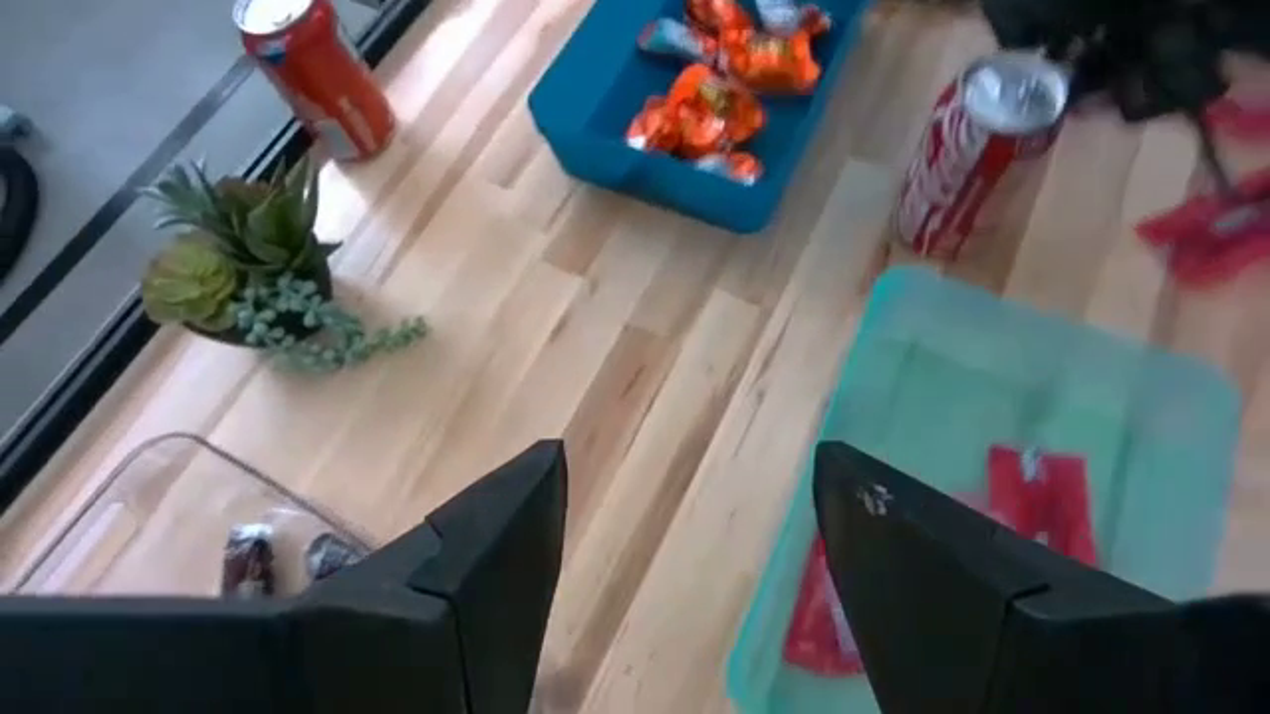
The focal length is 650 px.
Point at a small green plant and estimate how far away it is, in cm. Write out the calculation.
Location: (191, 276)
Edge pixels: (144, 274), (237, 285)
Size in the image = sqrt((237 - 144)^2 + (285 - 274)^2) = 94 px
Actual size: about 5.9 cm
Depth = focal length * actual size / size in the image = 650 * 5.9 / 94 = 40.8 cm
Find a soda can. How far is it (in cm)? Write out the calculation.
Location: (298, 42)
Edge pixels: (279, 92), (353, 50)
Size in the image = sqrt((353 - 279)^2 + (92 - 50)^2) = 85 px
Actual size: about 6.0 cm
Depth = focal length * actual size / size in the image = 650 * 6.0 / 85 = 45.9 cm
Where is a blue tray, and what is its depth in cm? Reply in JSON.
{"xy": [602, 78], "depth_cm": 52.1}
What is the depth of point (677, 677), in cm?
35.8
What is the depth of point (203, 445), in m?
0.439
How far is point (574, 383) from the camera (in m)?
0.432
